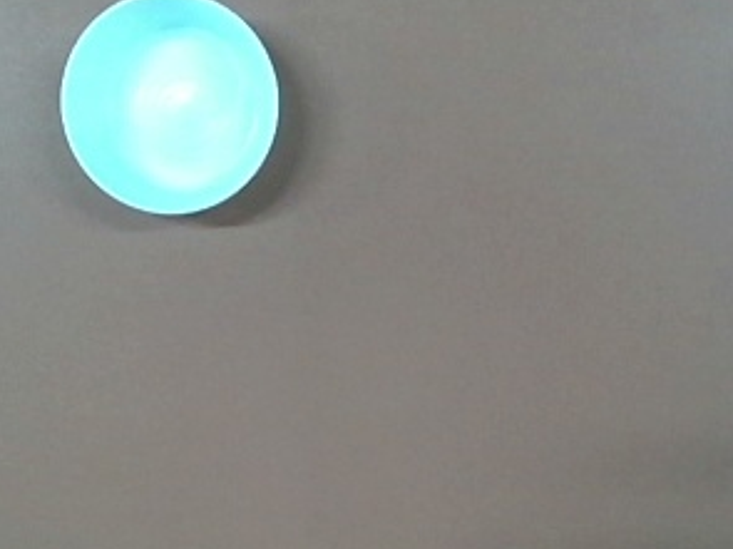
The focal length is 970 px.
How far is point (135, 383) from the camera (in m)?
0.584
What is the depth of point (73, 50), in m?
0.560
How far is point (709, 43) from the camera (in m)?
0.545
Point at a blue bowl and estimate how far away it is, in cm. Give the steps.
Location: (170, 83)
Edges: (60, 103), (277, 103)
Size in pixels = 277 - 60 = 217 px
Real size ~ 12.0 cm
Depth = focal length * real size / size in pixels = 970 * 12.0 / 217 = 53.6 cm
